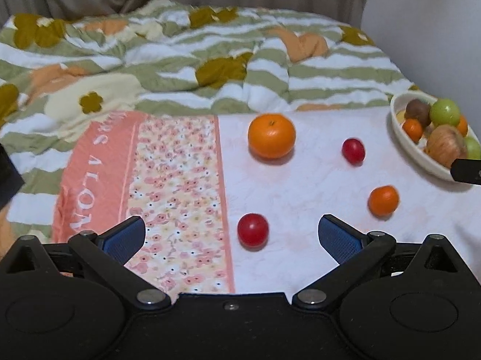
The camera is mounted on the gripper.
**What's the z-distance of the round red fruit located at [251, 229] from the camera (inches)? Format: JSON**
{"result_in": 9.7}

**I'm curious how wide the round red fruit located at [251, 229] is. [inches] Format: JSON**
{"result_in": 1.2}

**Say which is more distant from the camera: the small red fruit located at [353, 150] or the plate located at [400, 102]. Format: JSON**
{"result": "plate"}

